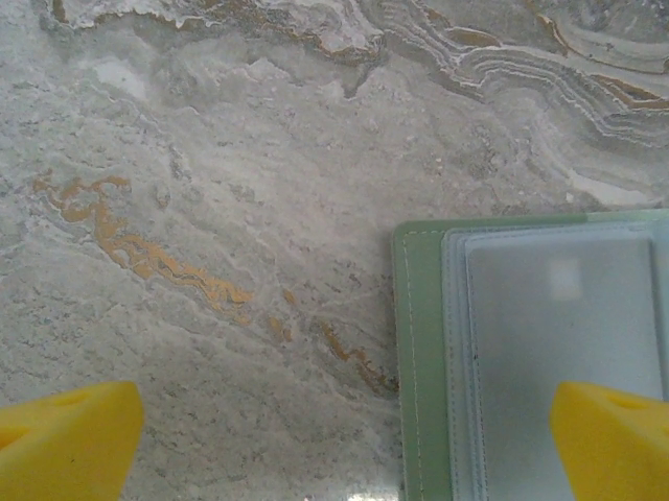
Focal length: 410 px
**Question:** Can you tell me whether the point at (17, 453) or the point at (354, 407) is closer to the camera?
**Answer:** point at (17, 453)

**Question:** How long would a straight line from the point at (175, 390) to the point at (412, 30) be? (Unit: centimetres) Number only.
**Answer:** 12.8

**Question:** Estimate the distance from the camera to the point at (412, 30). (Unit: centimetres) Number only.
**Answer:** 12.5

